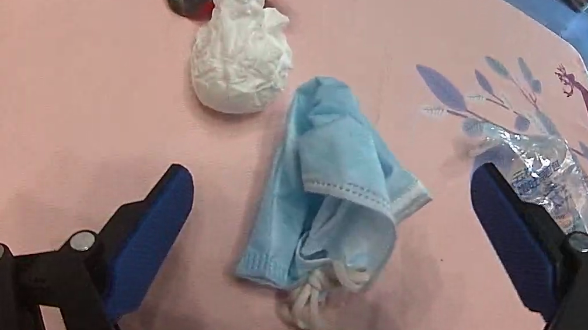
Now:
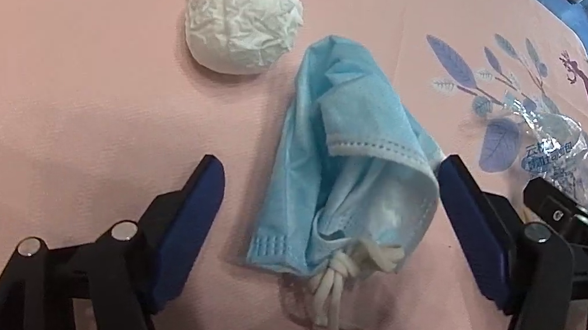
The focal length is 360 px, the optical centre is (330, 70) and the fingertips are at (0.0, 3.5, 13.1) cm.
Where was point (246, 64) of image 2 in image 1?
[244, 105]
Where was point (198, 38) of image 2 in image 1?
[202, 84]
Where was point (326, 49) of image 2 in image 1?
[311, 91]
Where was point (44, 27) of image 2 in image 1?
[65, 76]
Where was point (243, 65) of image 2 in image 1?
[242, 105]
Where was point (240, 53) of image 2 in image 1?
[238, 96]
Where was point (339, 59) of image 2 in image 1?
[320, 102]
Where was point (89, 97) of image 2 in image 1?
[108, 138]
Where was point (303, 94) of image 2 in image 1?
[291, 132]
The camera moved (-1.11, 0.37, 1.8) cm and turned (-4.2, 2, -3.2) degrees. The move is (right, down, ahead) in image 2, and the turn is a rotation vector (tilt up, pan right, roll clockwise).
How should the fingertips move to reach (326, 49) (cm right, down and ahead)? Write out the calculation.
Same point in image 1: (311, 91)
Lens distortion: small
Corrected for the turn = (311, 91) rotated by (4.2, -2, 3.2) degrees = (298, 63)
Disparity in x = 298 - 326 = -28 px
Pixels from centre = 298 - 330 = -32 px
Depth = (focal length * move right - pixels from centre * move ahead) / disparity = (360 * (-1.11) - (-32) * 1.8) / (-28) = (-399.6 - (-57.6)) / (-28) = -342 / (-28) = 12.2 cm
Right of the camera = (x - centre x) * depth / focal length = (326 - 330) * 12.2 / 360 = -0.1 cm
Down from the camera = (y - centre y) * depth / focal length = (49 - 70) * 12.2 / 360 = -0.7 cm
From the fingertips = (right, down, depth) - fingertips = (-0.1, -0.7, 12.2) - (0.0, 3.5, 13.1) = (-0.1, -4.2, -0.9) cm
If I closed now, would that point be between the fingertips? no
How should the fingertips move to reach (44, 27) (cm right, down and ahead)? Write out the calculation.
Same point in image 1: (65, 76)
Lens distortion: too large to triangulate
Depth ≈ 11.2 cm
Right of the camera ≈ -11.7 cm
Down from the camera ≈ -1.8 cm
From the fingertips = (right, down, depth) - fingertips = (-11.7, -1.8, 11.2) - (0.0, 3.5, 13.1) = (-11.7, -5.3, -1.9) cm
If I closed now, would that point be between the fingertips? no
